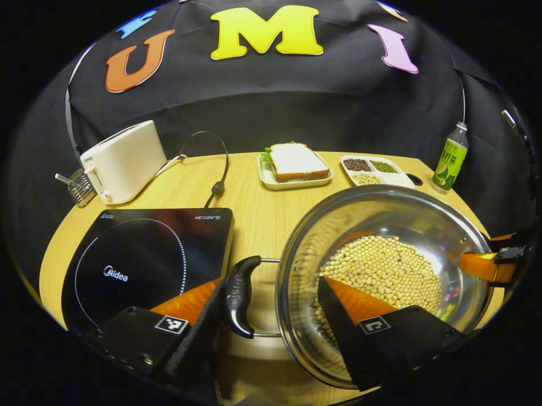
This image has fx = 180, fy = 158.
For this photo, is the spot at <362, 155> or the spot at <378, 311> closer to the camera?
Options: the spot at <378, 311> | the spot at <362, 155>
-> the spot at <378, 311>
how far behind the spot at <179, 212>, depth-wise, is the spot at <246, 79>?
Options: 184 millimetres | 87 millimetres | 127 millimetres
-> 184 millimetres
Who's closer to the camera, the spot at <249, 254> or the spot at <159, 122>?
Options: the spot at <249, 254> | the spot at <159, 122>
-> the spot at <249, 254>
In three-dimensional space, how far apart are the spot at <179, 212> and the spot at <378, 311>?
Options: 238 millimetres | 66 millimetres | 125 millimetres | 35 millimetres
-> 238 millimetres
